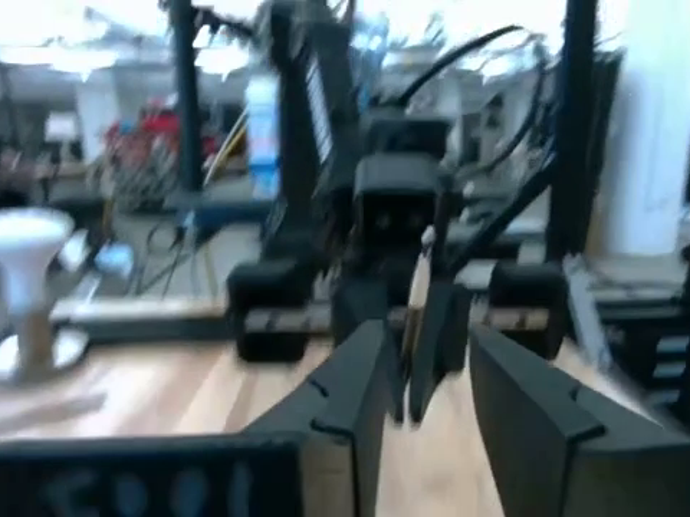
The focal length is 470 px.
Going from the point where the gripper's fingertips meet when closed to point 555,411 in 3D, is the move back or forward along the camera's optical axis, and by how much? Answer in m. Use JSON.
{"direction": "back", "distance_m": 0.045}

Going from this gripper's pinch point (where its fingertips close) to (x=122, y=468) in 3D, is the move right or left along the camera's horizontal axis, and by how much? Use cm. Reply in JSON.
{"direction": "left", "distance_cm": 3.8}

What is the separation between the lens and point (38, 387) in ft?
1.759

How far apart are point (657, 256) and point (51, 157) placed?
512.9 centimetres

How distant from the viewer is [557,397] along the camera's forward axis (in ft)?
0.221

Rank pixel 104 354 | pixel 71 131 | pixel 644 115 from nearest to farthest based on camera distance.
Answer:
pixel 104 354 < pixel 644 115 < pixel 71 131

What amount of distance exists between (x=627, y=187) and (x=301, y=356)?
13.238 feet

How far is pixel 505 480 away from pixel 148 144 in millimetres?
4921

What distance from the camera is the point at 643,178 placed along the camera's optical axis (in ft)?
11.273

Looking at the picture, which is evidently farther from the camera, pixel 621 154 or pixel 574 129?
pixel 621 154

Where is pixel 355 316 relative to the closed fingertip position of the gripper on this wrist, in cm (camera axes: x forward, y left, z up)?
(12.4, 1.5, -0.9)

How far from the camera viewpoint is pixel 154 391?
519 mm

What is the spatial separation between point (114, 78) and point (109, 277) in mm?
2224

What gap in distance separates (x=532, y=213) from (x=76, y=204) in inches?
158.17

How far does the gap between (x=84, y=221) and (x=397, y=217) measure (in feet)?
13.467

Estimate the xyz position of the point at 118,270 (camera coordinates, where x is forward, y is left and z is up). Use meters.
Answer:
(3.011, 1.387, -0.076)

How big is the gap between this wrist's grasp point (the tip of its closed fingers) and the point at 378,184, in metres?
0.146

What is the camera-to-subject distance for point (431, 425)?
432 mm

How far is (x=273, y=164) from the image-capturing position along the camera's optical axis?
2.995ft

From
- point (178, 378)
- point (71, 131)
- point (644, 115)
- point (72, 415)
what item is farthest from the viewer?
point (71, 131)

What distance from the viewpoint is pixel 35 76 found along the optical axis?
4077 millimetres

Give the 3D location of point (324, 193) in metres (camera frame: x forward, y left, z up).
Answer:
(0.374, 0.016, 0.052)

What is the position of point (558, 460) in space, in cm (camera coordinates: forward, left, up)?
(6.0, -2.9, -2.7)

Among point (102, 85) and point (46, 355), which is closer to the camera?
point (46, 355)

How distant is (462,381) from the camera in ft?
1.655

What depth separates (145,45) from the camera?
14.101 feet

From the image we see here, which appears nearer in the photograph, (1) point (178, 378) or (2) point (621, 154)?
(1) point (178, 378)
